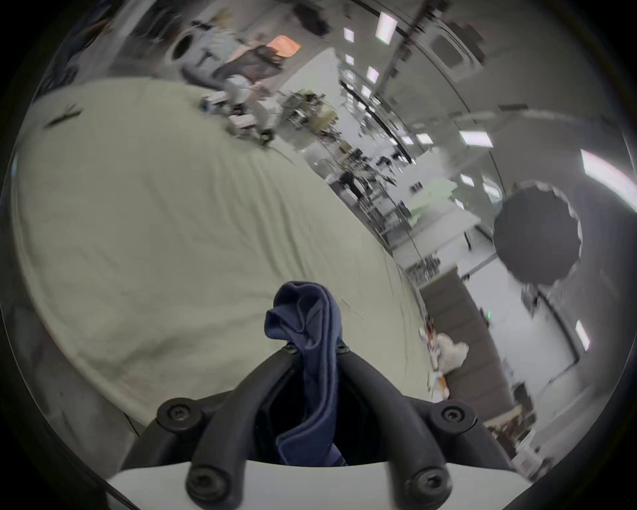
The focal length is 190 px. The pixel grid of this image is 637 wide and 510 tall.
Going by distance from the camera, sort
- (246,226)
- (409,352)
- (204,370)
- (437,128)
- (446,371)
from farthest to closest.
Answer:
(437,128) → (446,371) → (409,352) → (246,226) → (204,370)

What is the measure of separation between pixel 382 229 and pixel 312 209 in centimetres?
400.5

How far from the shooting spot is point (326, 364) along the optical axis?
0.077m

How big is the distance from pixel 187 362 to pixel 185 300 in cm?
7.9

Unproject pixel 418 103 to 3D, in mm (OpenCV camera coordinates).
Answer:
(3677, -5624, 4787)

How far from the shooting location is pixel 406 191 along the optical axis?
5.221m

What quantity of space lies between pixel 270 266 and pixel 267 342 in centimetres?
15.2

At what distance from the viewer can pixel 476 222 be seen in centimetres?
218.0

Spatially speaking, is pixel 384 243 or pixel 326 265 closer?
pixel 326 265

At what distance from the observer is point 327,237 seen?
0.651 metres

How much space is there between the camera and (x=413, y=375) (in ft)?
1.764

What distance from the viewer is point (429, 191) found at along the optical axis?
372.6 centimetres

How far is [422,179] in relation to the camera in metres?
5.010

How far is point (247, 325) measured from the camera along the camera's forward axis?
9.94 inches

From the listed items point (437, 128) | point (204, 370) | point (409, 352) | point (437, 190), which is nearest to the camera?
point (204, 370)

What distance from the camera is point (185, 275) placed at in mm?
219

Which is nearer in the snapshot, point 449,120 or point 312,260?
point 312,260

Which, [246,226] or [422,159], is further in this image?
[422,159]

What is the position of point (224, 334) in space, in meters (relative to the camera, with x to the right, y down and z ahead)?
(-0.127, 0.106, 0.218)

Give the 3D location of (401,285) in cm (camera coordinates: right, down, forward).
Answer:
(49.1, 18.1, 104.2)

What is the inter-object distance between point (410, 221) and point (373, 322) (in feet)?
12.087

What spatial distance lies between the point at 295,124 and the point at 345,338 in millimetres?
5679

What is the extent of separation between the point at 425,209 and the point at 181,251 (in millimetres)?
4203
